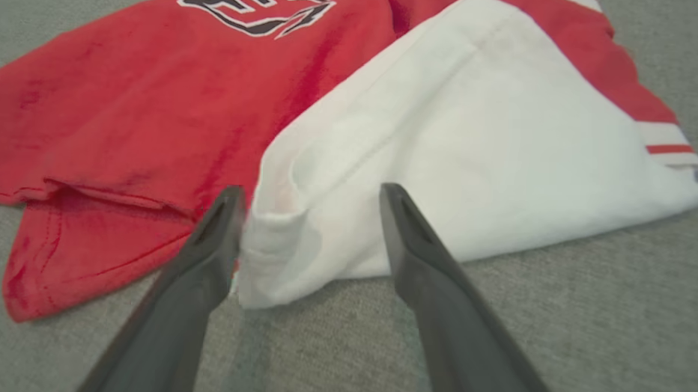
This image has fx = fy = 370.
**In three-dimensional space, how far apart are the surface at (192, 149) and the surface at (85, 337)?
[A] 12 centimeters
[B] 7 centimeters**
B

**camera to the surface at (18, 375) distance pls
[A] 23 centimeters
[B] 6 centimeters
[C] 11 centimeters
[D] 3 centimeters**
C

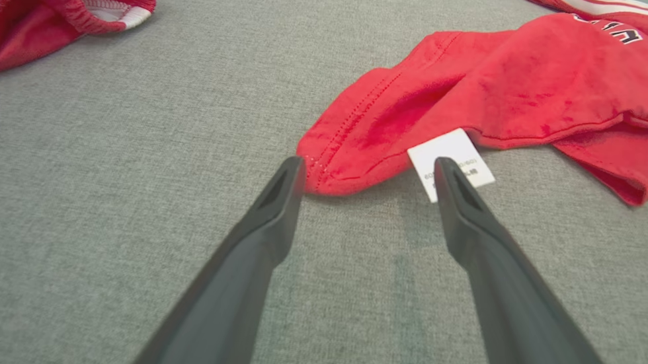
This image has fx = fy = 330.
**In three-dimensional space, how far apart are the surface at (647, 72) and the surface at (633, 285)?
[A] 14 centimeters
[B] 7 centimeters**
A

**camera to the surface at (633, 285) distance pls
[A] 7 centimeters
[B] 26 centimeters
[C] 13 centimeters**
C

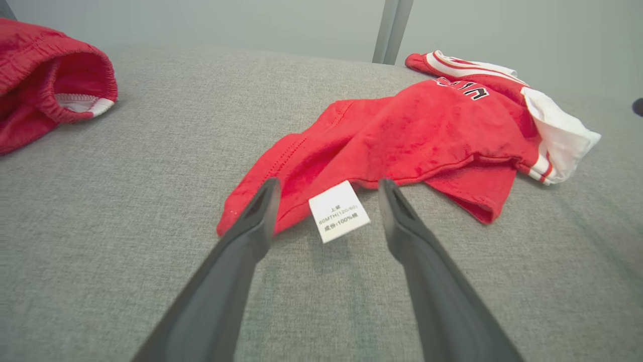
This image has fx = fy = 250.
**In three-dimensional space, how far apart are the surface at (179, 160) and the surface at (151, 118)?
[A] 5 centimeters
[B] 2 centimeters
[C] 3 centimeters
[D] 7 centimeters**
D

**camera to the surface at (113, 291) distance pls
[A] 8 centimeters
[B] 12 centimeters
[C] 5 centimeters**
B

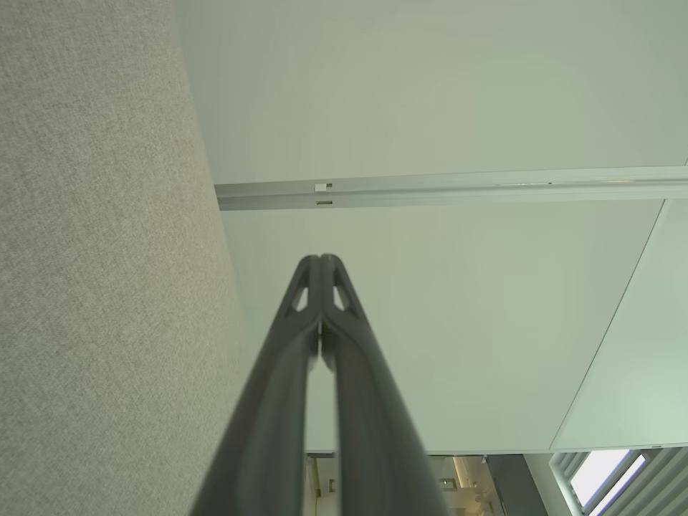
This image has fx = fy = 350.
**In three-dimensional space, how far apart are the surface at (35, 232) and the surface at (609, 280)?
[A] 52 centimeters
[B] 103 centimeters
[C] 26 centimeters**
B

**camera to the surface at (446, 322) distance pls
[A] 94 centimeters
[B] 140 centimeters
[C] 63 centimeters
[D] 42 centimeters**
A

